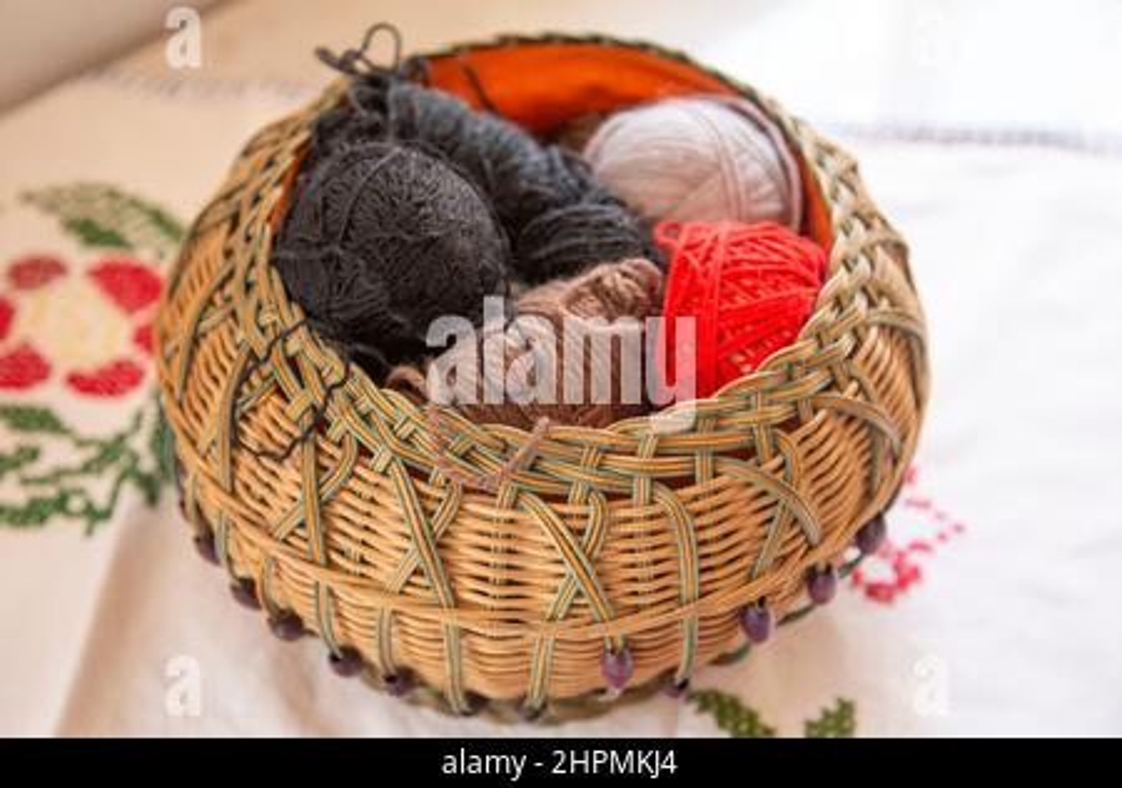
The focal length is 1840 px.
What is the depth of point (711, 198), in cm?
78.3
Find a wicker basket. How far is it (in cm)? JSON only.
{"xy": [582, 487], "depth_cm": 65.4}
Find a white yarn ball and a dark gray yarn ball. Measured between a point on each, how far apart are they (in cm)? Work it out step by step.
White yarn ball: pixel (699, 163), depth ≈ 78.0 cm
Dark gray yarn ball: pixel (387, 250), depth ≈ 70.1 cm
Offset in the image plane ≈ 13.2 cm
Depth offset = 78.0 − 70.1 = 7.9 cm
Total distance = √(offset in the image plane² + depth offset²) = √(13.2² + 7.9²) = 15.4 cm
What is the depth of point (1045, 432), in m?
0.885
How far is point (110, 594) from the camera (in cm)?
81.4
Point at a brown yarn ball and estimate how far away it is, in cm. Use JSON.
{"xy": [544, 355], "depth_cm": 69.3}
